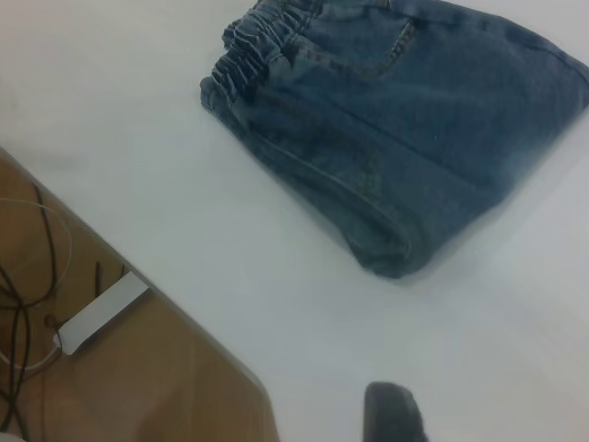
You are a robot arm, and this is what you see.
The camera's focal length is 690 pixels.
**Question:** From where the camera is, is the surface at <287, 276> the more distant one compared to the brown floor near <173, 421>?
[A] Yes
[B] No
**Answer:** B

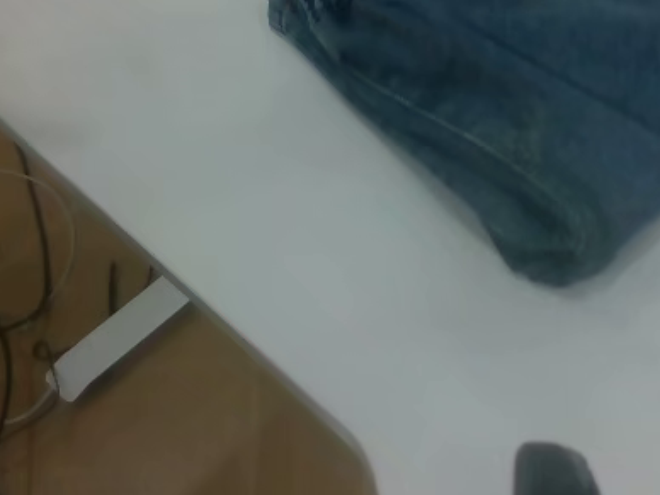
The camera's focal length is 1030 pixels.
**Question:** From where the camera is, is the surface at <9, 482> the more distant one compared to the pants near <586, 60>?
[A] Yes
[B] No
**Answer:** A

